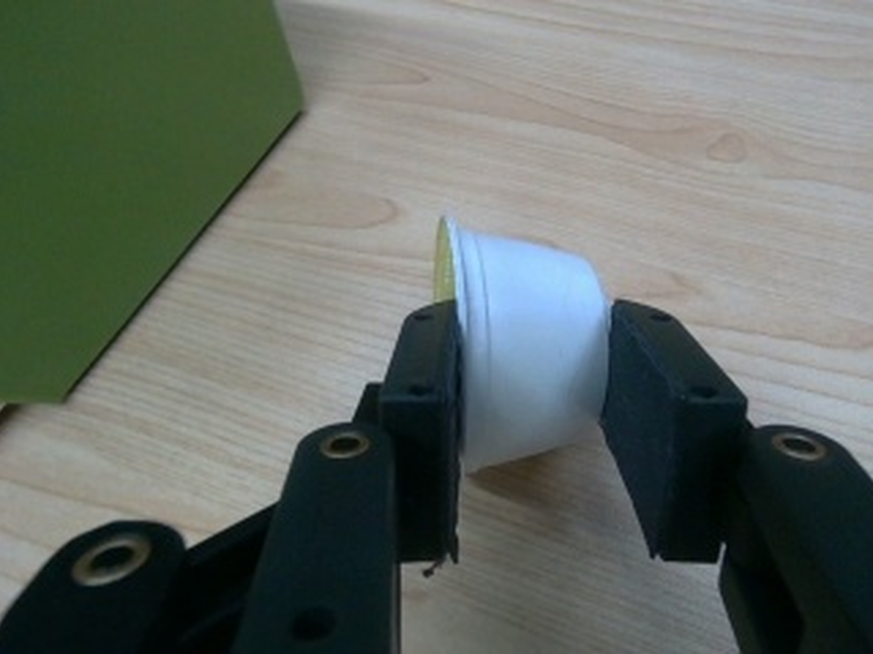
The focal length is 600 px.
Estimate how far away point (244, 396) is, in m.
0.15
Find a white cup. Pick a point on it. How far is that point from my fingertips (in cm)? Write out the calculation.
Where the fingertips would meet: at (523, 361), depth ≈ 11.2 cm
White cup: at (522, 287), depth ≈ 10.0 cm
Ahead = object depth - fingertip depth = 10.0 - 11.2 = -1.2 cm
Right of the fingertips ≈ -0.1 cm
Down from the fingertips ≈ -1.3 cm
Distance = √(ahead² + right² + down²) = √((-1.2)² + (-0.1)² + (-1.3)²) = 1.8 cm
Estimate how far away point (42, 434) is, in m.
0.14
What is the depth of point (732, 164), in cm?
18.5
